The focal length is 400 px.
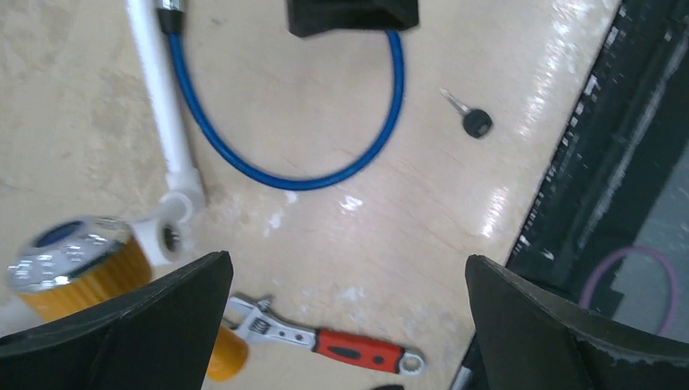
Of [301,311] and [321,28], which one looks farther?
[301,311]

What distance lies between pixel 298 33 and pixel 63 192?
415 millimetres

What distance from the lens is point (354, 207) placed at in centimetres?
43.3

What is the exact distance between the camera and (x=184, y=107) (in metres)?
0.437

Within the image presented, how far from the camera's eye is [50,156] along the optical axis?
47.4cm

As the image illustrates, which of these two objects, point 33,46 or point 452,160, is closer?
point 452,160

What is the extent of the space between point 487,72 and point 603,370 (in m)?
0.367

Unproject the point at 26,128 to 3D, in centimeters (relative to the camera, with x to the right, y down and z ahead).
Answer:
(-36.4, -7.6, 47.0)

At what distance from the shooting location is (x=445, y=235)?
42.5cm

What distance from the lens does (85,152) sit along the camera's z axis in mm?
466

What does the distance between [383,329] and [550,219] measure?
22.5 cm

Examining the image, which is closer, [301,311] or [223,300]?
[223,300]

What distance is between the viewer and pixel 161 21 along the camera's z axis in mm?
399

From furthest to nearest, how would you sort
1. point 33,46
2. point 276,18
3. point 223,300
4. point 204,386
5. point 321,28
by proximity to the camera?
point 204,386 > point 33,46 > point 276,18 > point 321,28 > point 223,300

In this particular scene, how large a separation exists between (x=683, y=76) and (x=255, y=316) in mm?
504

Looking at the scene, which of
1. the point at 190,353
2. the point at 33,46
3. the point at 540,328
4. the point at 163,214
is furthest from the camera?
the point at 33,46

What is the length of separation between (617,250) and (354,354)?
310mm

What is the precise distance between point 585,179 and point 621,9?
0.529ft

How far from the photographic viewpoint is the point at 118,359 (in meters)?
0.083

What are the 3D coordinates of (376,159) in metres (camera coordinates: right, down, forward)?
(0.034, -0.038, 0.417)

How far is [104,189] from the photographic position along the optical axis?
47.4 centimetres

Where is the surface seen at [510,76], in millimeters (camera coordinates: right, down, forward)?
(164, -117, 379)

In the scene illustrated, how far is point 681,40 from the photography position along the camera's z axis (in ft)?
1.124
